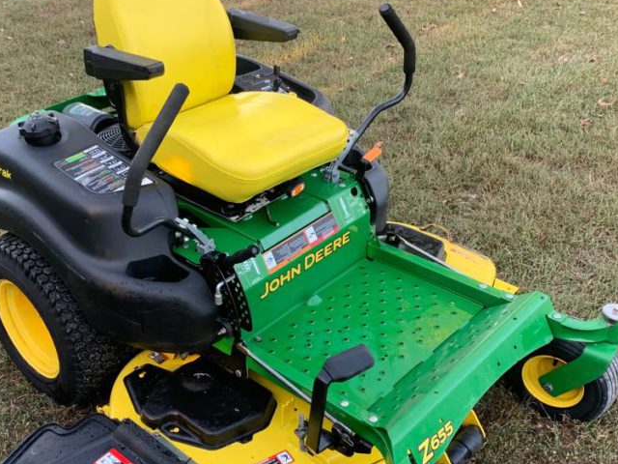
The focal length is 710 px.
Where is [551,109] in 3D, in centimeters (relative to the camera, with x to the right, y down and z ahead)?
(156, -78, 486)

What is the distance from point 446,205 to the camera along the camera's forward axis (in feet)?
12.7

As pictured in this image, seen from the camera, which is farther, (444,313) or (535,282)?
(535,282)

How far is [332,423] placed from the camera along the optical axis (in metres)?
2.15

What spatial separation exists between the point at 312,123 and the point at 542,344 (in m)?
1.07

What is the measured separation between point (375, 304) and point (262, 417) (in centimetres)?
59

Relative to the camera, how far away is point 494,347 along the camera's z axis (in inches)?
87.7

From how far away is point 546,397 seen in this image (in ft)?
8.72

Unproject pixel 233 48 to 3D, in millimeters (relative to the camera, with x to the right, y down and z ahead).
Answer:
(-304, -724, 2874)

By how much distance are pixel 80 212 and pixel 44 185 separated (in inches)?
8.0

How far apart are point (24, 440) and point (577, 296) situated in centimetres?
238

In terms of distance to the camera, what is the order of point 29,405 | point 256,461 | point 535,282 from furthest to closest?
point 535,282, point 29,405, point 256,461

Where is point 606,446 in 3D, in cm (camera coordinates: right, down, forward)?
(103, 75, 256)

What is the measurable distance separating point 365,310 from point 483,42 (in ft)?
12.9

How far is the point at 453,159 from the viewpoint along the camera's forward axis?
13.9 feet

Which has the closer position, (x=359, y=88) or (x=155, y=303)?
(x=155, y=303)

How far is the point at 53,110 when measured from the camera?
9.25 feet

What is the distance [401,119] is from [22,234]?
2854 mm

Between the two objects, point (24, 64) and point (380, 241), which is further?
point (24, 64)

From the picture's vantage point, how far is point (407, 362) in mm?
2346

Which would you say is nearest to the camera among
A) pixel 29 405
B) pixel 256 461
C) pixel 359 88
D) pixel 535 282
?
pixel 256 461

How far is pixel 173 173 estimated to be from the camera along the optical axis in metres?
2.47

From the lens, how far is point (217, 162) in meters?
2.31
